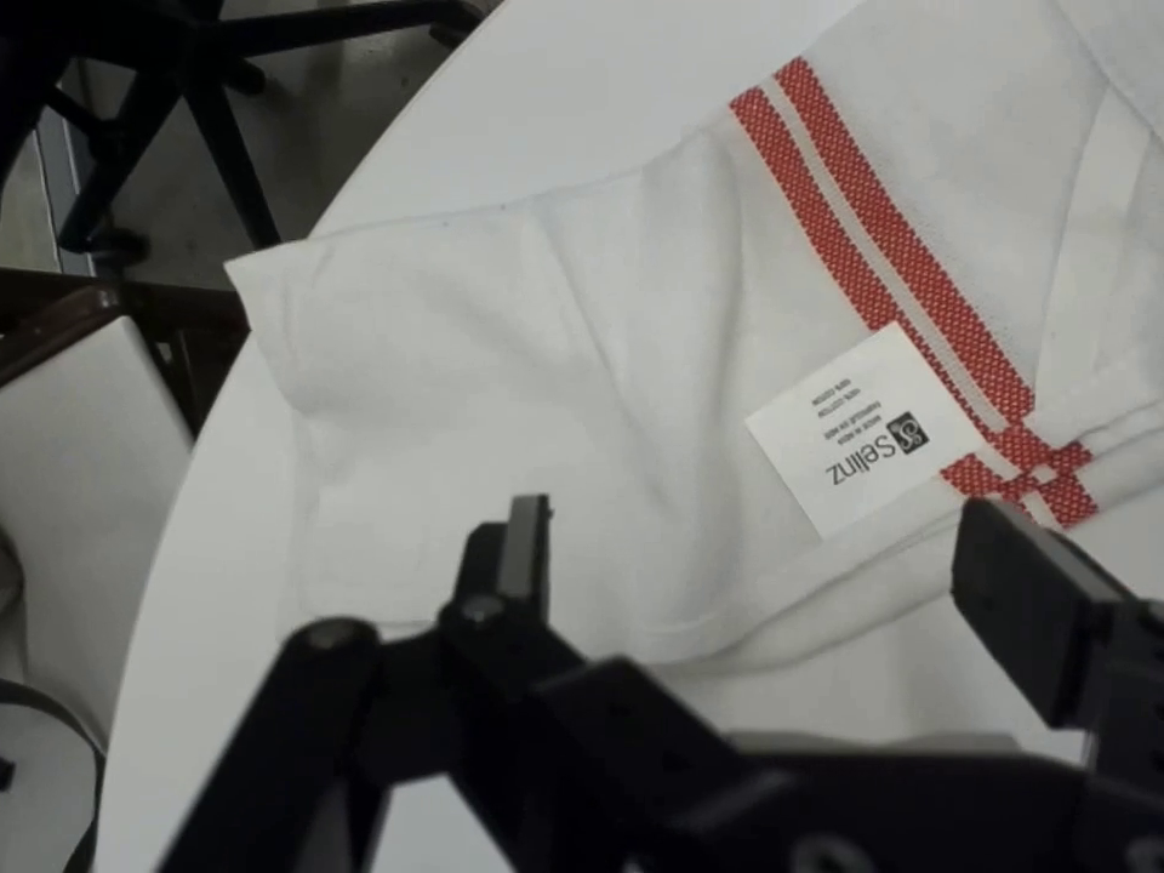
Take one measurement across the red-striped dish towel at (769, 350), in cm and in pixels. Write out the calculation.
Real span ≈ 16.4 cm
Edge pixels: (683, 142), (881, 621)
Span in the image = √((881 − 683)² + (621 − 142)²) = 518 px
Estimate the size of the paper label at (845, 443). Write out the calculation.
Real span ≈ 5.5 cm
Edge pixels: (786, 483), (939, 381)
Span in the image = √((939 − 786)² + (483 − 381)²) = 184 px
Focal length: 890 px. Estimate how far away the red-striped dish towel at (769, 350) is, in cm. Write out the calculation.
Depth = focal length × real span / span in the image = 890 × 16.4 / 518 = 28.2 cm
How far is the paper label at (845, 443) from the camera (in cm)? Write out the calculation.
Depth = focal length × real span / span in the image = 890 × 5.5 / 184 = 26.6 cm
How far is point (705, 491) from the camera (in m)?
0.291
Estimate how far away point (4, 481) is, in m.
0.651
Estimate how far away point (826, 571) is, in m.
0.277
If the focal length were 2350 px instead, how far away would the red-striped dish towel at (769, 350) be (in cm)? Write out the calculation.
Depth = focal length × real span / span in the image = 2350 × 16.4 / 518 = 74.4 cm
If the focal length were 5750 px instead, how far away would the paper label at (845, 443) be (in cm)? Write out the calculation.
Depth = focal length × real span / span in the image = 5750 × 5.5 / 184 = 171.9 cm
